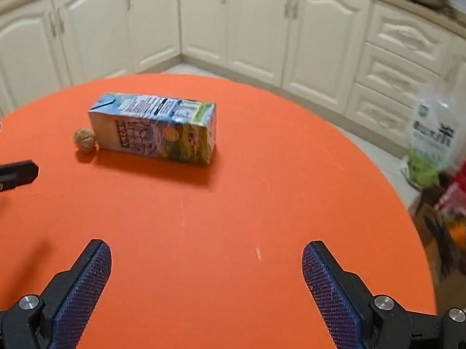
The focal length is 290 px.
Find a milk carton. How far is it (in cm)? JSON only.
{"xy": [157, 129], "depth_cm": 24.1}
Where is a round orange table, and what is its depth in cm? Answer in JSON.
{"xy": [229, 213], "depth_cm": 21.8}
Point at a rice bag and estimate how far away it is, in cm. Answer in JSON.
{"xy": [432, 134], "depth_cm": 97.3}
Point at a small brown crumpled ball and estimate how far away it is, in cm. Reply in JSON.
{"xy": [84, 139], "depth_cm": 26.2}
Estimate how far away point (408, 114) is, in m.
1.108
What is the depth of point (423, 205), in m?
0.853
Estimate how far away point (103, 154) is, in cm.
26.9
